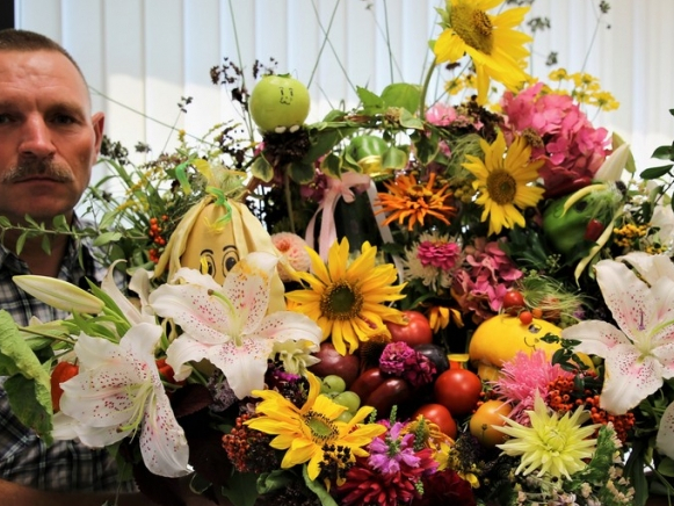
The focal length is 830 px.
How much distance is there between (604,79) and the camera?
397 centimetres

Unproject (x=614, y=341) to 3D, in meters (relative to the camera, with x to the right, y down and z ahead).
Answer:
(0.30, 0.10, 0.88)

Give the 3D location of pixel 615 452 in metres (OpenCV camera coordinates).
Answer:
(0.29, 0.21, 0.85)

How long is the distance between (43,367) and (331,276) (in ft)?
1.06

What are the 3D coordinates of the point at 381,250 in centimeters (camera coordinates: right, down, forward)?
(6, 0, 110)

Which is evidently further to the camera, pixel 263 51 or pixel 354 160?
pixel 263 51

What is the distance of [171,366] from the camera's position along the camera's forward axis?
872 millimetres

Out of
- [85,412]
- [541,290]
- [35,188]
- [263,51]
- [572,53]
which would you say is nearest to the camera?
[85,412]

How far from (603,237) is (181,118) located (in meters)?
1.95

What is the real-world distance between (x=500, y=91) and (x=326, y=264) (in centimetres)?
52

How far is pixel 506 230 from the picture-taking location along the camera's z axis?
1.11 m

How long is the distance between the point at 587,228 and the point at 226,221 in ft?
1.49

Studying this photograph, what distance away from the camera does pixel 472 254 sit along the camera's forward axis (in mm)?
1066

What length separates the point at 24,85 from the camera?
50.7 inches

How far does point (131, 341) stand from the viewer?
831mm

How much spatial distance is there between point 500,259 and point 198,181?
41 centimetres

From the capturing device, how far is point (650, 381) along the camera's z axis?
83 cm

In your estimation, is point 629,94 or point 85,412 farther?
point 629,94

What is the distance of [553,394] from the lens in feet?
2.88

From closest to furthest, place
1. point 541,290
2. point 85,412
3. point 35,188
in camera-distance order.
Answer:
point 85,412 < point 541,290 < point 35,188

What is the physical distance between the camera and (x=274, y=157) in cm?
108

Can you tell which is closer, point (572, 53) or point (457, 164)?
point (457, 164)

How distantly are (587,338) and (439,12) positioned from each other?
45 centimetres
